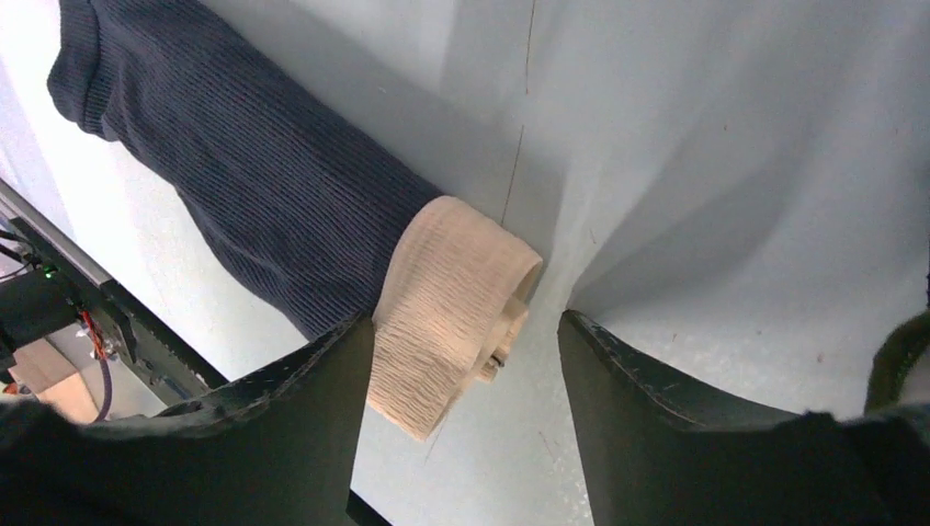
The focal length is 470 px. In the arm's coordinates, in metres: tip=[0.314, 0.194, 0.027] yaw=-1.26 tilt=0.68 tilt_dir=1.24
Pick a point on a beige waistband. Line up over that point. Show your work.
Beige waistband: pixel (463, 271)
Where the gripper would land: (467, 319)
Error right in the image ≈ 0.002 m
Error up in the image ≈ 0.020 m
Image right, in the arm's axes = (cos(yaw), sin(yaw)) = (cos(-1.26), sin(-1.26)) = (0.306, -0.952)
Image up, in the arm's axes = (-sin(yaw), cos(yaw)) = (0.952, 0.306)
Move = error right × image right + error up × image up = 0.002 × (0.306, -0.952) + 0.020 × (0.952, 0.306) = (0.020, 0.004) m
New position = tip + move = (0.314, 0.194) + (0.020, 0.004) = (0.334, 0.198) m
Length of the move = √(0.020² + 0.004²) = 0.02040 m
Already lined up (within 0.02 m)? 0.02040 ≥ 0.02, so no
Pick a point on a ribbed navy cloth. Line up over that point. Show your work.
Ribbed navy cloth: pixel (298, 194)
Where the gripper would land: (467, 319)
Error right in the image ≈ -0.061 m
Error up in the image ≈ 0.032 m
Image right, in the arm's axes = (cos(yaw), sin(yaw)) = (cos(-1.26), sin(-1.26)) = (0.306, -0.952)
Image up, in the arm's axes = (-sin(yaw), cos(yaw)) = (0.952, 0.306)
Move = error right × image right + error up × image up = -0.061 × (0.306, -0.952) + 0.032 × (0.952, 0.306) = (0.012, 0.068) m
New position = tip + move = (0.314, 0.194) + (0.012, 0.068) = (0.326, 0.262) m
Length of the move = √(0.012² + 0.068²) = 0.069 m
Already lined up (within 0.02 m)? 0.069 ≥ 0.02, so no
